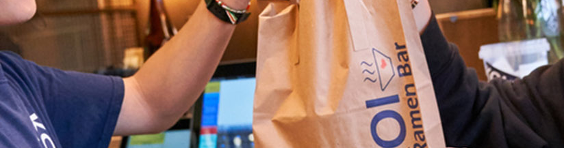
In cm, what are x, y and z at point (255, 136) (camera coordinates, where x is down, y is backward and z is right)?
(7, -99, -3)

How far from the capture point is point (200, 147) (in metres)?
1.79

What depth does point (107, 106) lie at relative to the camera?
1.16 meters

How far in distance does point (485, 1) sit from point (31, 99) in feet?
5.35

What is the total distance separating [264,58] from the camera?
1.01 metres

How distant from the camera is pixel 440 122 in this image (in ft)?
3.28

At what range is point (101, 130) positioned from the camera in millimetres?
1157

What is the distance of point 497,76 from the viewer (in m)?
1.56

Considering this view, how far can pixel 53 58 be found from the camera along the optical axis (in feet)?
16.4

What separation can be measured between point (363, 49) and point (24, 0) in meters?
0.36

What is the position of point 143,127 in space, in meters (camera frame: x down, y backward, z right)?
(0.07, -1.24, -0.19)

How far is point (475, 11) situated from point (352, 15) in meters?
1.15

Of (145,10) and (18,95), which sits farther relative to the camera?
(145,10)

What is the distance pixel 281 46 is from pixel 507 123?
0.40 m

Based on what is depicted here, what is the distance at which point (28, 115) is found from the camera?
98cm

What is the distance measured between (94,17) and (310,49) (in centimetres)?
423

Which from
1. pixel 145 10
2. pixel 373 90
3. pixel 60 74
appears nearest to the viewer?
pixel 373 90

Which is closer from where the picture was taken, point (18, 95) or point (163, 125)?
point (18, 95)

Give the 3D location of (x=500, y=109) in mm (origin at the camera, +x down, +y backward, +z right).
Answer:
(51, -1233, 312)

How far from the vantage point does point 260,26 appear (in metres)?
1.00

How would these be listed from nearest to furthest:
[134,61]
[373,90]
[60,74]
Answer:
[373,90], [60,74], [134,61]

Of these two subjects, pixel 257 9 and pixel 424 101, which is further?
pixel 257 9

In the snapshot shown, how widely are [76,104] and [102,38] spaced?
13.2ft
